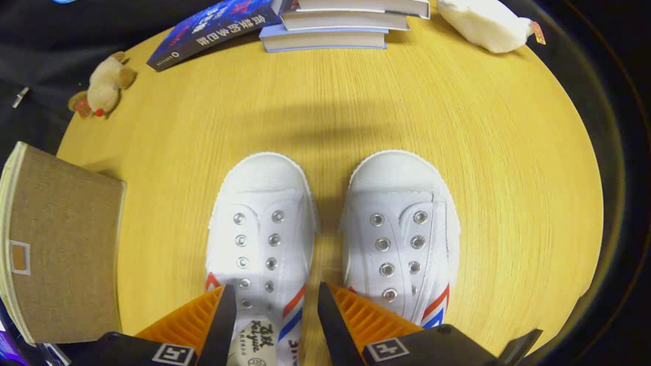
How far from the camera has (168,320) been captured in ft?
0.25

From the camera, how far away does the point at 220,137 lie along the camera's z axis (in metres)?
0.25

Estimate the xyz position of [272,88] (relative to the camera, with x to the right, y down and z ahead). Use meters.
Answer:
(-0.059, -0.130, 0.261)

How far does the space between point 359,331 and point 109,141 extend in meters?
0.48

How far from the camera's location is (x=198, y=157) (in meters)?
0.25

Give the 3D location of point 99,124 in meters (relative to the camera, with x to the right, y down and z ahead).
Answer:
(-0.473, -0.158, 0.330)

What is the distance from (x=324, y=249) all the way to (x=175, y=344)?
14.6 cm

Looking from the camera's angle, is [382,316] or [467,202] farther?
[467,202]

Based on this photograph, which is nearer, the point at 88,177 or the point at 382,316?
the point at 382,316

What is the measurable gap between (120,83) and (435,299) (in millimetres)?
632

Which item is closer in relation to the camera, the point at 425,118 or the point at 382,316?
the point at 382,316

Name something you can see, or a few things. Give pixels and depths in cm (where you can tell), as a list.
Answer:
- small plush toy (105,86): 30.3 cm
- dark blue book (219,25): 25.3 cm
- wooden table (424,110): 22.3 cm
- white plush (482,18)
- brown fabric storage box (58,249)

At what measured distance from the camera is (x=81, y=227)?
0.17 metres

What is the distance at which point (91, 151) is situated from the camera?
0.30 m

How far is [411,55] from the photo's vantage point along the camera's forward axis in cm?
25.1

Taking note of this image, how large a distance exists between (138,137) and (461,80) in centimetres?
46.0

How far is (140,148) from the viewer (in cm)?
27.4

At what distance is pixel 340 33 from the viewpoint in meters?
0.25
